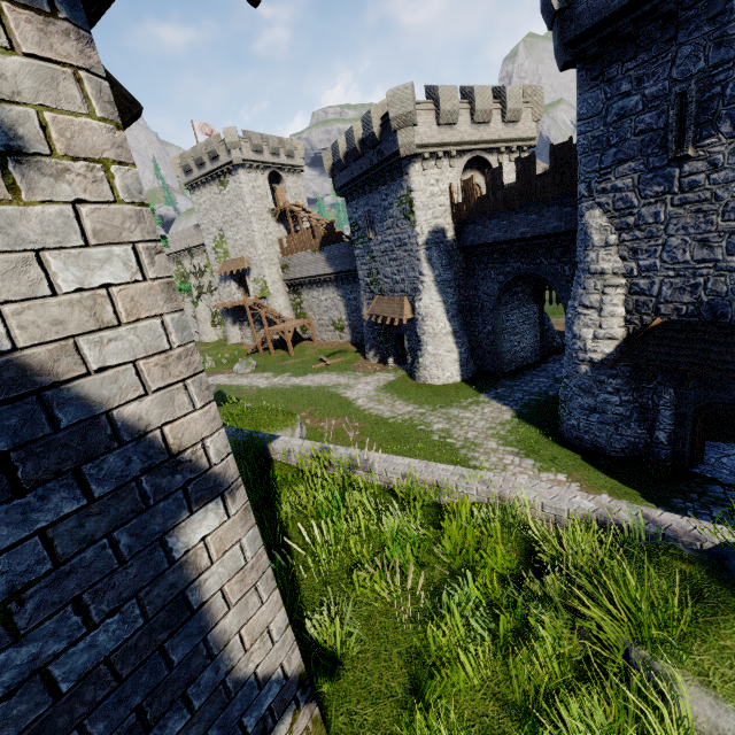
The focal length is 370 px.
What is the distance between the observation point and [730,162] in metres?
9.76

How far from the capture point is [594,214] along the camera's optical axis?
42.9 ft

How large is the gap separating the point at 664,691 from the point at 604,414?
13156 mm

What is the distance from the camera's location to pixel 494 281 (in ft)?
73.9

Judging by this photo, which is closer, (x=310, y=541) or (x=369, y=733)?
(x=369, y=733)

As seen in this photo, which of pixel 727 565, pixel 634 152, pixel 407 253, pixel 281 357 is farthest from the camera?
pixel 281 357

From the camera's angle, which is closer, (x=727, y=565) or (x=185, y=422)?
(x=185, y=422)

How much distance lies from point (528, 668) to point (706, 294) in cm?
1258

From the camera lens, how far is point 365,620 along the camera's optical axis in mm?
4379

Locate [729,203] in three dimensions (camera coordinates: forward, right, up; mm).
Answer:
(10000, 9859, 4453)

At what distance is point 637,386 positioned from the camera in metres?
13.5

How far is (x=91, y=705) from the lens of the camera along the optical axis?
5.67 feet

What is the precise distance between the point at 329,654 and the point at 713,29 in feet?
51.9

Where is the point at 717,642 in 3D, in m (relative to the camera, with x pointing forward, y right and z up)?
(3.06, 2.91, -2.29)

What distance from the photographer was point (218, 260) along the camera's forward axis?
151 feet

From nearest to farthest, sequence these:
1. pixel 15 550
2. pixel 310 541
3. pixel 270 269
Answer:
pixel 15 550, pixel 310 541, pixel 270 269

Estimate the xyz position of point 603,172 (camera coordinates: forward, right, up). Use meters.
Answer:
(12.51, 8.03, 6.63)

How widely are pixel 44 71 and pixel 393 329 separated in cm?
2839

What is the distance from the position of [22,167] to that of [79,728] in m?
2.49

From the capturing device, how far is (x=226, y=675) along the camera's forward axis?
2336 millimetres

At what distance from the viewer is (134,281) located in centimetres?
186

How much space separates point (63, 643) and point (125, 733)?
0.66 meters

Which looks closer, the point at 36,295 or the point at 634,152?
the point at 36,295
